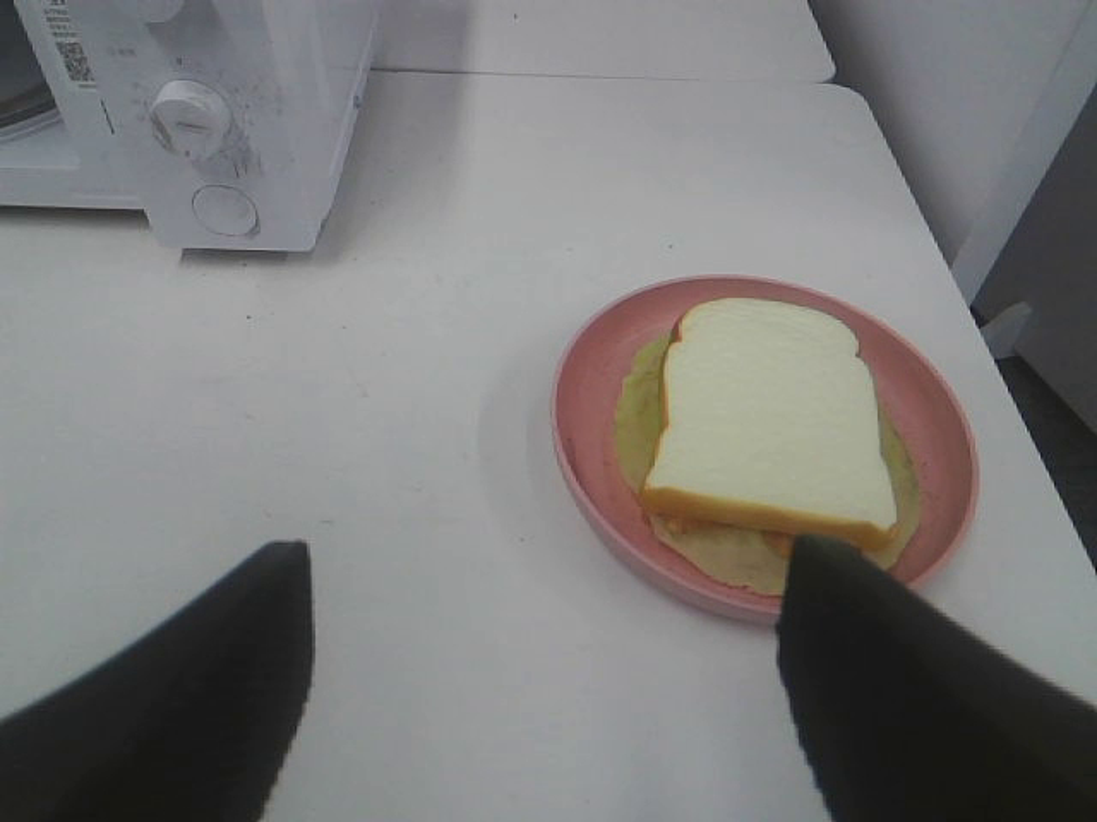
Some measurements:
gripper aperture needed for the round button at <227, 213> (inches)? Reply in plain English. Answer: Around 1.4 inches across.
need distance the pink plate at <923, 410> to the round button at <227, 213>
I need it in inches. Reply in plain English. Answer: Around 15.7 inches, point to point.
How far does the round button at <227, 213> lie from the point of view of this shot (inches)? Reply in plain English. Answer: 19.6 inches.
